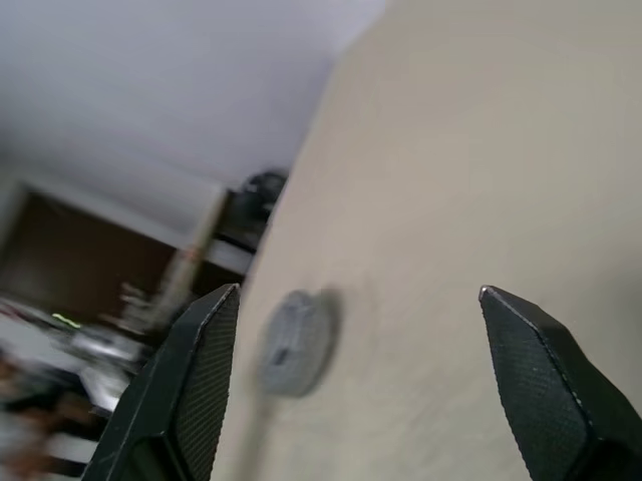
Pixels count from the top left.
The distance between the lens and point (486,304) is 0.101m.
The distance between the lens and the housing at (291,343) is 0.362m.
The distance between the lens and point (528,396) is 0.079m.
The distance between the lens and point (187,414) is 0.067m.
The distance between the lens and point (284,355) is 0.366m.
The distance between the lens and point (568,464) is 0.066m.
The z-distance from the camera to point (336,385) is 0.322m.
Taking depth into account, the housing at (291,343) and point (486,304) are 0.281m apart.
